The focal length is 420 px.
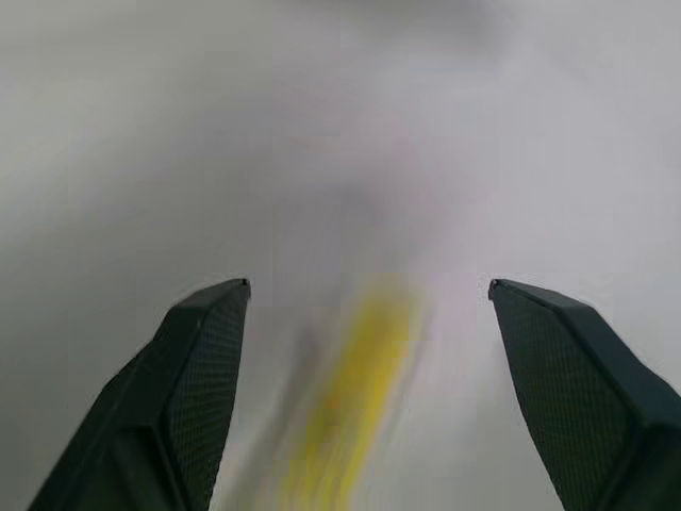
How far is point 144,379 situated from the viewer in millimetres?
61

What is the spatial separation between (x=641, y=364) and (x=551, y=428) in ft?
0.063

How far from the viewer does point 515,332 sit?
0.291 ft

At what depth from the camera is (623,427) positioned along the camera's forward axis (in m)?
0.058

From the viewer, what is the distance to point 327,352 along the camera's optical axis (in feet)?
0.389

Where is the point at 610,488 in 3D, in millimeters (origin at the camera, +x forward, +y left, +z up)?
(61, -41, -34)

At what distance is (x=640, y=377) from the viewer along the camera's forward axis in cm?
6.1

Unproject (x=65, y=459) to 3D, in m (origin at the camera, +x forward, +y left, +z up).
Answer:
(0.055, 0.036, -0.027)

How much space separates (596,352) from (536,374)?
0.052ft

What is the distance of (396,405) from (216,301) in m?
0.064

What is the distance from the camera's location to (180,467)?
0.200 ft

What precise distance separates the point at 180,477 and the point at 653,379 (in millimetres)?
71

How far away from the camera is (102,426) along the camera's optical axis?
5.6 centimetres

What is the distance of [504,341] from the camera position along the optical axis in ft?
0.315
